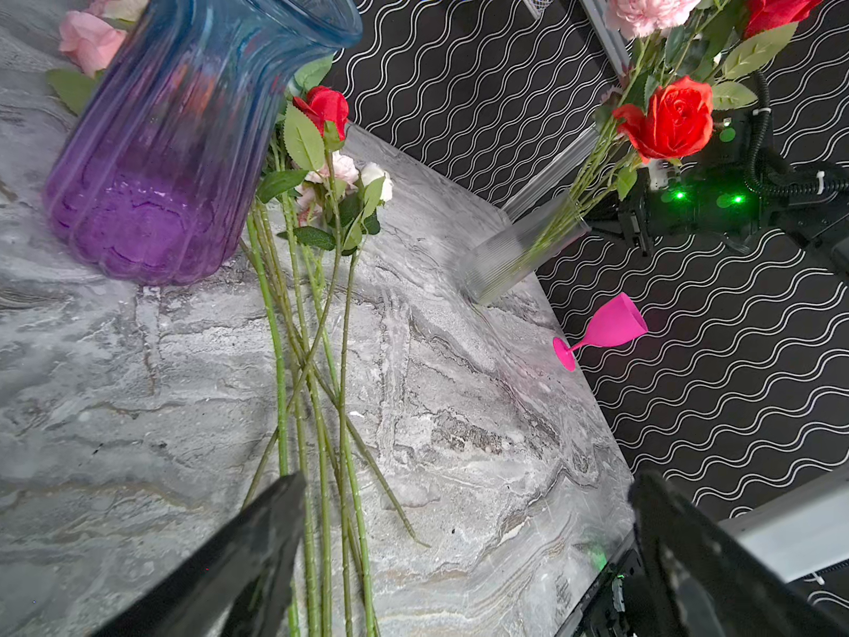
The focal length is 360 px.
<question>What distance along the pointing axis separates the jaws from the red rose located at column 666, row 134?
a) 2.6cm b) 5.7cm c) 12.5cm d) 27.5cm</question>
<answer>d) 27.5cm</answer>
<question>Is the red rose located at column 666, row 134 located on the left relative to the gripper in this image?
a) No b) Yes</question>
<answer>a) No</answer>
<question>How far should the fingers shift up or down, in the wrist frame, to be in line with the red rose located at column 666, row 134?
a) 6.8cm up b) 6.8cm down</question>
<answer>a) 6.8cm up</answer>
